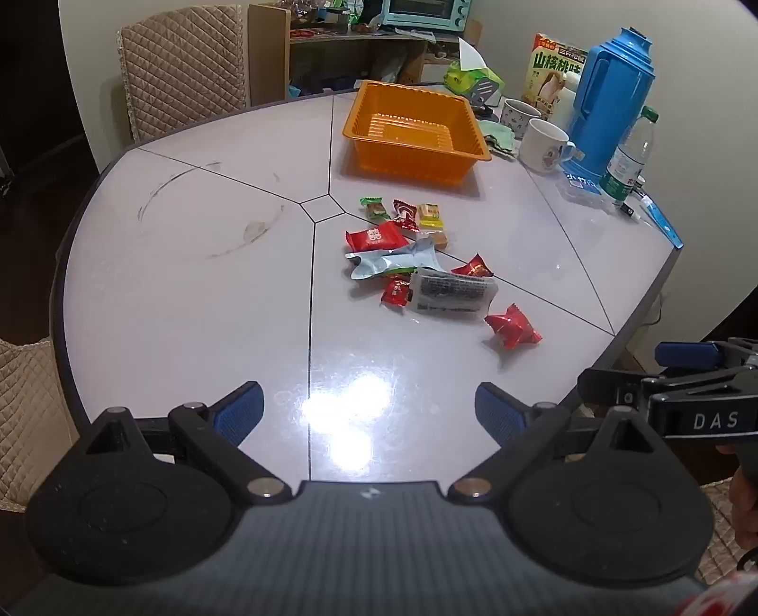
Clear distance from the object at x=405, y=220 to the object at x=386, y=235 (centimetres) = 1.4
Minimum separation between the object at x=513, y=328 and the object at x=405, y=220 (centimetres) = 14.5
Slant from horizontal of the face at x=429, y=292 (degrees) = 73
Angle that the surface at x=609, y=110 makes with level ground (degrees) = 86
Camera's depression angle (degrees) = 54
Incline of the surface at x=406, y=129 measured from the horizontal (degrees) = 1
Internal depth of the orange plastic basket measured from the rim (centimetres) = 6.6
